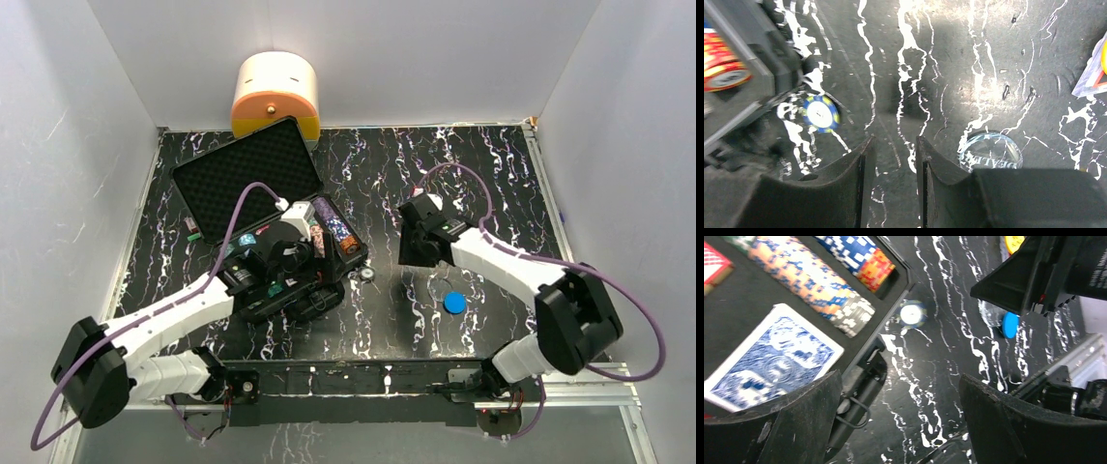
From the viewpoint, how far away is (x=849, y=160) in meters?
0.095

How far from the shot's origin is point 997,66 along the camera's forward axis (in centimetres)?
17.0

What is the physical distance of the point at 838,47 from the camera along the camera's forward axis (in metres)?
0.184

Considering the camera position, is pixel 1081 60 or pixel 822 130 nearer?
pixel 1081 60

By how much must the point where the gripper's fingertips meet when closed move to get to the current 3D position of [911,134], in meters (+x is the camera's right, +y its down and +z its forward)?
(0.013, 0.000, 0.057)

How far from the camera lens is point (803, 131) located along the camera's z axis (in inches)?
8.84

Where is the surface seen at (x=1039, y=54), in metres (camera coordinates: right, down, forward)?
(0.106, -0.049, 0.162)

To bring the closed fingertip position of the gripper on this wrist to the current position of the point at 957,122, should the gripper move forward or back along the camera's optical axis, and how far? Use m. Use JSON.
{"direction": "forward", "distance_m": 0.045}

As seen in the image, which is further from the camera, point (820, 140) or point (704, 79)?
point (820, 140)

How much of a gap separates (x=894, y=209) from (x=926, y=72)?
16.9 cm

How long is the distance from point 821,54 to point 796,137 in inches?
3.95

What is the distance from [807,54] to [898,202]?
0.188 metres

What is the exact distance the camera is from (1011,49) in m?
0.164

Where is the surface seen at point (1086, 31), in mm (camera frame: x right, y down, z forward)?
(134, -63, 152)

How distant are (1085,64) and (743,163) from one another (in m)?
0.344

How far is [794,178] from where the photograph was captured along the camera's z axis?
0.254m

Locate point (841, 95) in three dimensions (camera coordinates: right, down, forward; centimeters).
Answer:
(-6.3, -2.0, 20.1)

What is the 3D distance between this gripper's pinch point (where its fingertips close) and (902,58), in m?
0.074

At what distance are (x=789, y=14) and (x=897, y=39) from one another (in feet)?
0.320

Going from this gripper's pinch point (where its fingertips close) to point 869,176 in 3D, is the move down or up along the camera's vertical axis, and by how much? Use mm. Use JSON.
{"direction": "down", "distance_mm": 19}

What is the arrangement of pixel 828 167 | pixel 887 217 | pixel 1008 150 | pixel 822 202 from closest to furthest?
pixel 822 202, pixel 828 167, pixel 1008 150, pixel 887 217

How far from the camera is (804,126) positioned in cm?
22.2

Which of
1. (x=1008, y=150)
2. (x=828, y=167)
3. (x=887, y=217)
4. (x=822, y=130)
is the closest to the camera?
(x=828, y=167)

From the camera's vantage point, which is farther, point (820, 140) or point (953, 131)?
point (820, 140)

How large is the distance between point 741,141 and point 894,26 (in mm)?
184

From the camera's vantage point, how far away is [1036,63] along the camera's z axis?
0.165 metres

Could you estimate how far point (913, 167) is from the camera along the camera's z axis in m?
0.222
